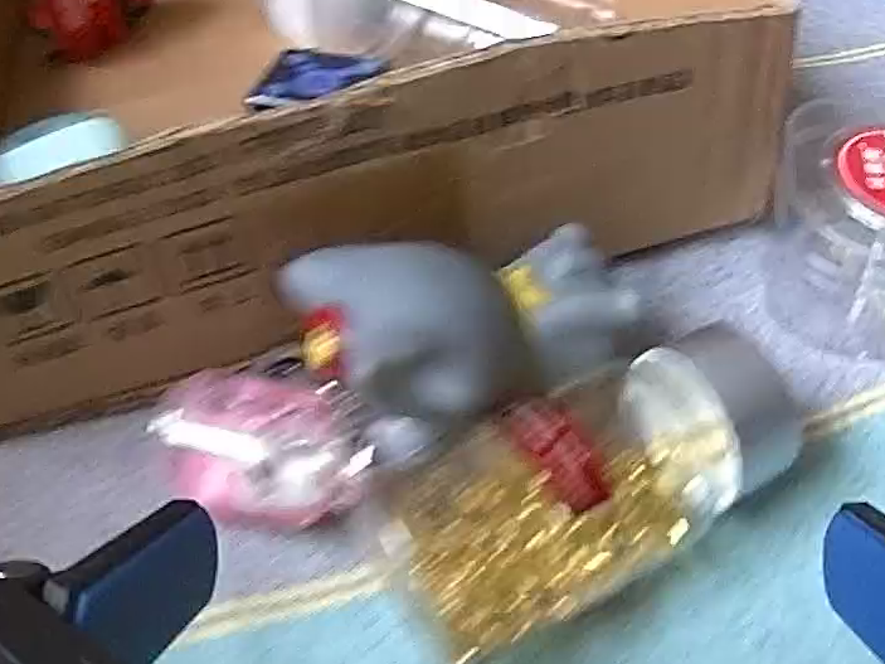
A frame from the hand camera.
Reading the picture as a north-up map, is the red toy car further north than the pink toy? Yes
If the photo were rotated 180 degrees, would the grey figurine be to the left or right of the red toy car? Left
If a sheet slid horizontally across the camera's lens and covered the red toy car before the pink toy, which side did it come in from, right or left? Left
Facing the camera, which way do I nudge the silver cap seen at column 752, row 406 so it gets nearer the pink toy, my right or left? Right
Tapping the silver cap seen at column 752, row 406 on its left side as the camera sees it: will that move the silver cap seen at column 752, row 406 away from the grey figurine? Yes
